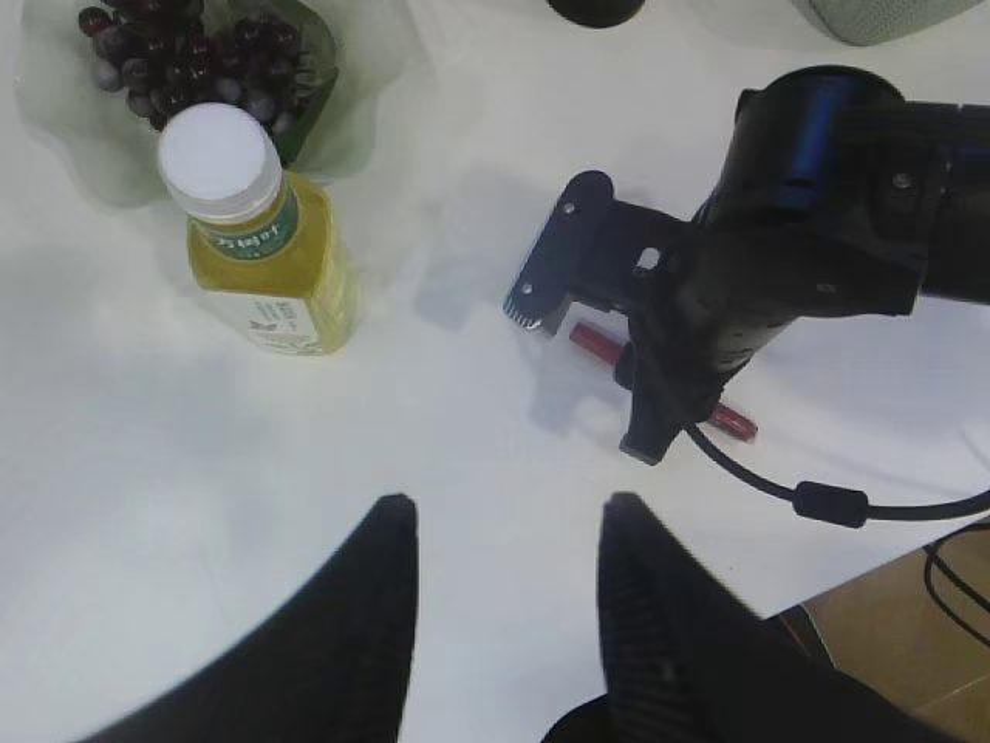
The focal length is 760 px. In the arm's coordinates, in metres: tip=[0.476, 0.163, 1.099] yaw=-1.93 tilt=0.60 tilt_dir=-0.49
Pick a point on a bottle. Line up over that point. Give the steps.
Bottle: at (266, 251)
Spot straight below the gripper: (450, 524)
Gap right in the image ≈ -0.084 m
Gap up in the image ≈ 0.112 m
Image right, in the arm's axes = (cos(yaw), sin(yaw)) = (cos(-1.93), sin(-1.93)) = (-0.352, -0.936)
Image up, in the arm's axes = (-sin(yaw), cos(yaw)) = (0.936, -0.352)
Move = gap right * image right + gap up * image up = -0.084 * (-0.352, -0.936) + 0.112 * (0.936, -0.352) = (0.134, 0.039) m
Goal = tip + move = (0.476, 0.163) + (0.134, 0.039) = (0.610, 0.202) m
Length of the move = sqrt(0.134^2 + 0.039^2) = 0.140 m
Lined up already (within 0.02 m)? 0.140 >= 0.02, so no
